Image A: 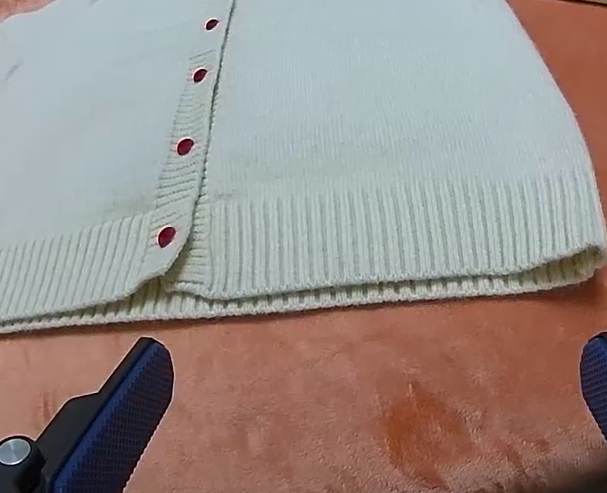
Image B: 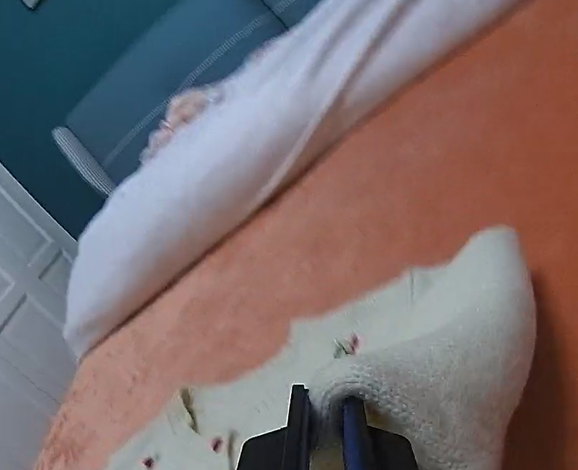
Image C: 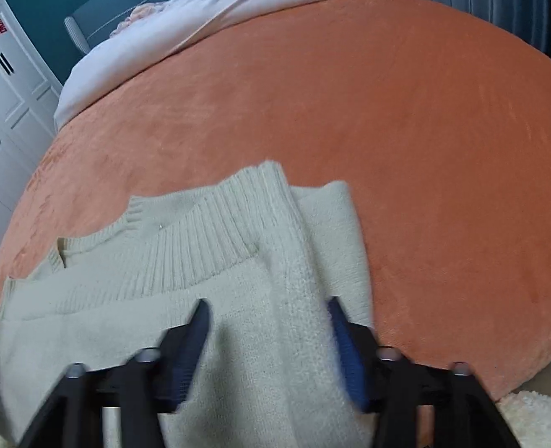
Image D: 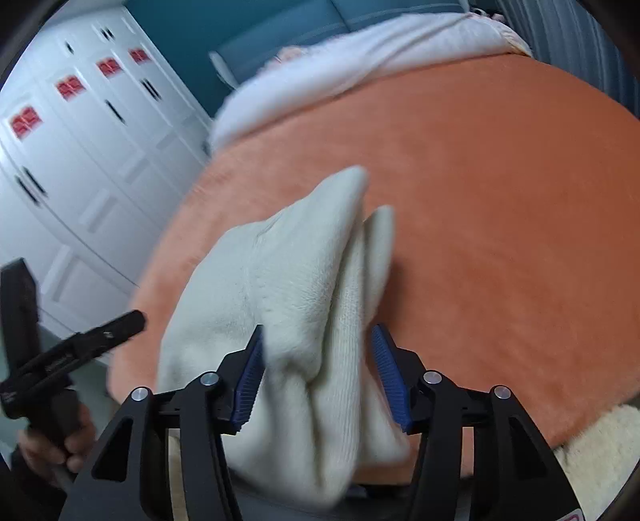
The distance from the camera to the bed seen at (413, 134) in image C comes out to 8.4 inches.
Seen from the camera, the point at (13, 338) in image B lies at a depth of 55.7 inches.
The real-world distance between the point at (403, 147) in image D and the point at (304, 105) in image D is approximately 26.8 inches.
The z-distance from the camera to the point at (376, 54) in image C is 13.2 inches.
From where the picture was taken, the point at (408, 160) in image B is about 21.9 inches away.
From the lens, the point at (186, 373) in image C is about 2.8 inches away.
